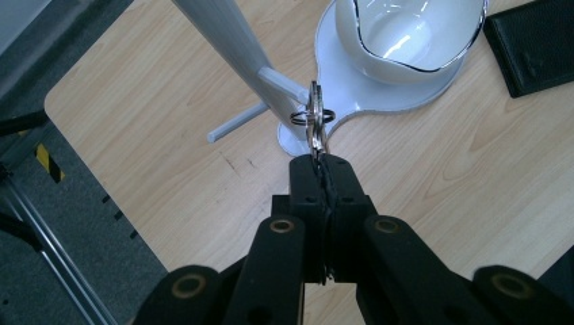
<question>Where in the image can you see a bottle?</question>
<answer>Can't see any bottle.</answer>
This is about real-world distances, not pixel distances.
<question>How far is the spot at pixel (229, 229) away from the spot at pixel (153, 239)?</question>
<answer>0.102 m.</answer>
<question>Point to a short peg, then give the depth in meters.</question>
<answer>(282, 84), 0.126 m</answer>
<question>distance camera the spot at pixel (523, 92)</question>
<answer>0.303 m.</answer>
